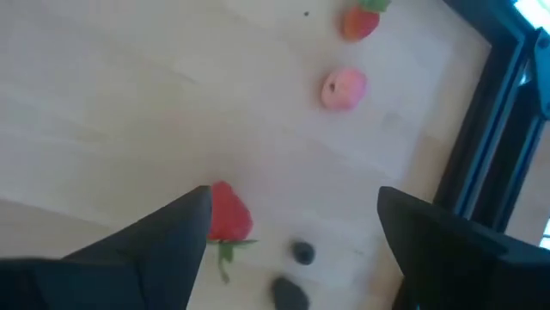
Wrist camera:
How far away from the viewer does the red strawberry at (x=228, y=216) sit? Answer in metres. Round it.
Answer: 0.17 m.
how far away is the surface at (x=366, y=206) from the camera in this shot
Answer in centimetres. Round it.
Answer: 21 cm.
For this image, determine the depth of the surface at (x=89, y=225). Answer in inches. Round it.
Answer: 6 in.
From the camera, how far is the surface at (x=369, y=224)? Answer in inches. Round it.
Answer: 8 in.
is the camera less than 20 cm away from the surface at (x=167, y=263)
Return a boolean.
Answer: True
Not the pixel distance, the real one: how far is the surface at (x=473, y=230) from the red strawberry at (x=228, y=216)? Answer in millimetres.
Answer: 128 mm.
